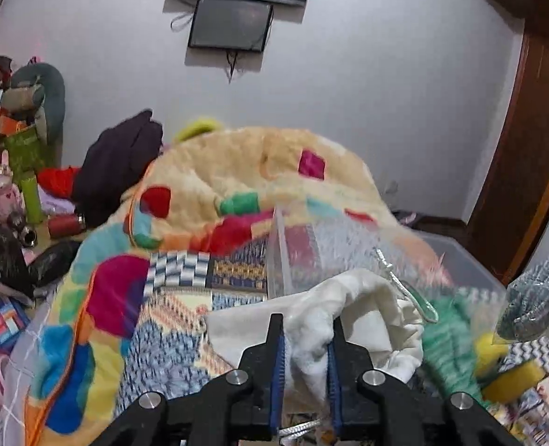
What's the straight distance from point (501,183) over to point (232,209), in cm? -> 215.6 centimeters.
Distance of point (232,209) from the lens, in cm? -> 68.3 centimeters.
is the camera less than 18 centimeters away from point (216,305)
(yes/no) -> No.
